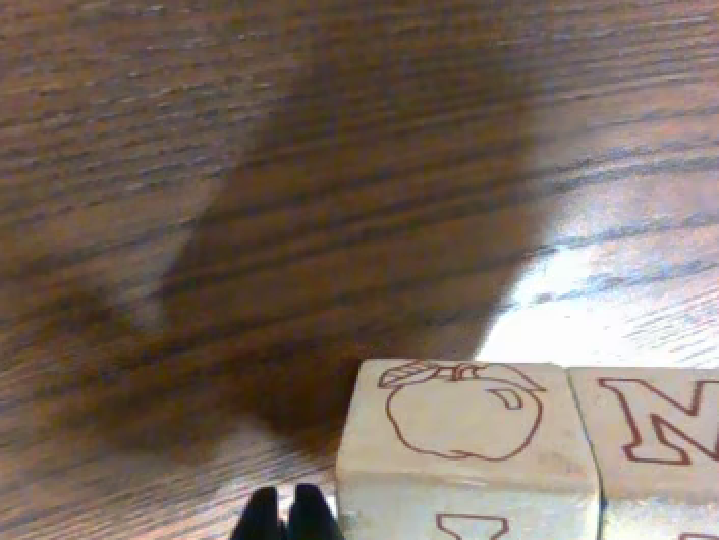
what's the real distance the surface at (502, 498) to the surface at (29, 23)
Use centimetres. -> Roughly 7.8 cm.
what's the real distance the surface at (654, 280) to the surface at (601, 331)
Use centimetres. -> Roughly 1.5 cm.
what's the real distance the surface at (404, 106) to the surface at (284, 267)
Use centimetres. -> Roughly 3.0 cm.
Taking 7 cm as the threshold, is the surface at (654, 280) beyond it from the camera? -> Yes.
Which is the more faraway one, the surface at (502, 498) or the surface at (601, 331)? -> The surface at (601, 331).
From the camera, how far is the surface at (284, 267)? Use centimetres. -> Roughly 9.6 cm.
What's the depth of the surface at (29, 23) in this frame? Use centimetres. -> Roughly 7.2 cm.
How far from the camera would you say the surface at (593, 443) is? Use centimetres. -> Roughly 8.7 cm.
